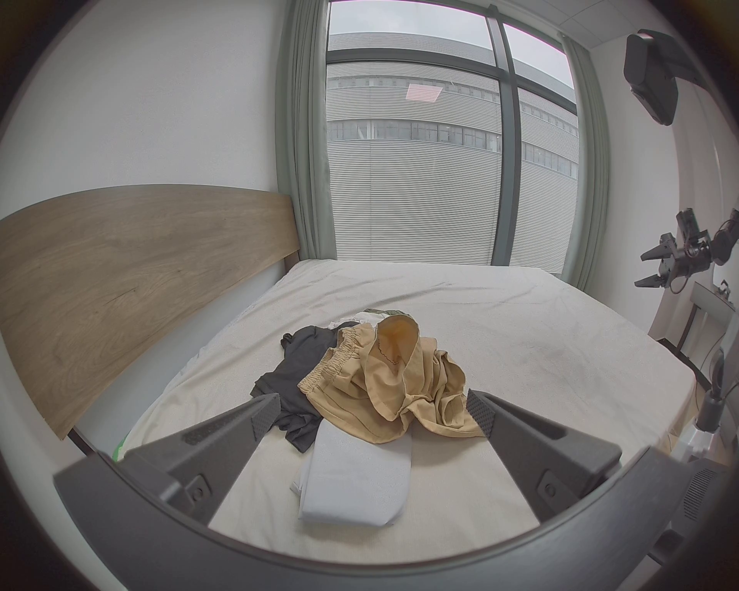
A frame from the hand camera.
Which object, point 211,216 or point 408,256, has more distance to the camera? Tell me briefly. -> Point 408,256 is further away.
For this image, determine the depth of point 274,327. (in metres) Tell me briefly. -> 0.61 metres from the camera.
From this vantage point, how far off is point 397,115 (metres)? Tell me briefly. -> The camera is 1.15 metres from point 397,115.
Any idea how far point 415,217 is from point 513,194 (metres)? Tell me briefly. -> That's roughly 0.81 metres.
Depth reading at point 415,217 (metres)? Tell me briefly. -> The depth is 1.45 metres.
